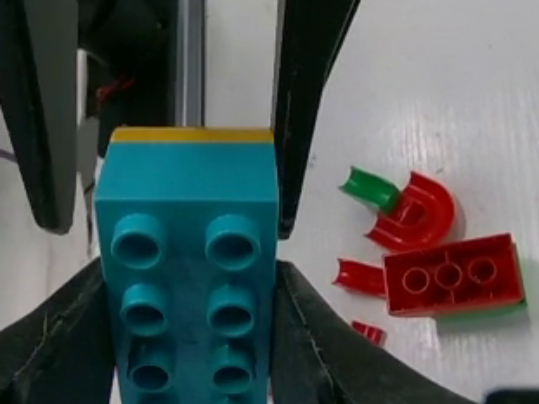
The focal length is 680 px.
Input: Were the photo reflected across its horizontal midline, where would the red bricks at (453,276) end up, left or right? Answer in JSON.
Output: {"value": "right"}
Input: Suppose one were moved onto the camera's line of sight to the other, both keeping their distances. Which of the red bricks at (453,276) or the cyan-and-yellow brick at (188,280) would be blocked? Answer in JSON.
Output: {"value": "the red bricks"}
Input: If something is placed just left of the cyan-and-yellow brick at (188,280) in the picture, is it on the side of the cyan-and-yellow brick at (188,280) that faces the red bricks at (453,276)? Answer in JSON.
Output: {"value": "no"}
